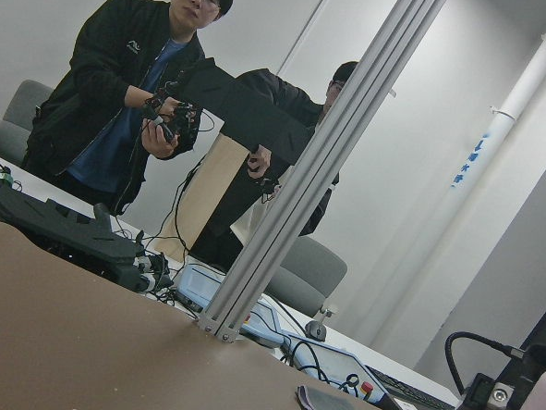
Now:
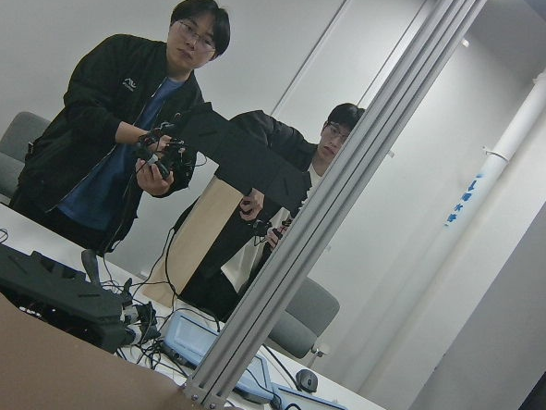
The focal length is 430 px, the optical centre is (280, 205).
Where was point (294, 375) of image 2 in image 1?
[303, 325]
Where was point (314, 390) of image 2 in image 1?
[323, 339]
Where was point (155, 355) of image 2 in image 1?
[169, 302]
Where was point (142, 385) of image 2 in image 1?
[158, 316]
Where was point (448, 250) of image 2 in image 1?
[454, 210]
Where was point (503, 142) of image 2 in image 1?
[510, 100]
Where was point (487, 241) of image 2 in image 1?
[493, 200]
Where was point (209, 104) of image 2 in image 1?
[212, 59]
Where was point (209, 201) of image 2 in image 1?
[215, 157]
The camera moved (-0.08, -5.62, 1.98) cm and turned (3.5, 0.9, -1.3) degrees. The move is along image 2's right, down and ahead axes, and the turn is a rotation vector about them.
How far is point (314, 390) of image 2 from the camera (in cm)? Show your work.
Same point in image 1: (323, 339)
Lens distortion: small
Without the rotation = (323, 339) rotated by (-3.5, -0.9, 1.3) degrees = (314, 369)
Disparity in y = 369 - 390 = -21 px
Pixels from centre = 369 - 205 = 164 px
Depth = (focal length · move down - pixels from centre · move ahead) / disparity = (430 · (-5.62) - 164 · 1.98) / (-21) = (-2416.6 - 324.72) / (-21) = -2741.32 / (-21) = 130.5 cm
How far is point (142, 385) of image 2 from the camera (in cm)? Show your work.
Same point in image 1: (158, 316)
Lens distortion: small
Without the rotation = (158, 316) rotated by (-3.5, -0.9, 1.3) degrees = (146, 342)
Disparity in y = 342 - 385 = -43 px
Pixels from centre = 342 - 205 = 137 px
Depth = (focal length · move down - pixels from centre · move ahead) / disparity = (430 · (-5.62) - 137 · 1.98) / (-43) = (-2416.6 - 271.26) / (-43) = -2687.86 / (-43) = 62.5 cm
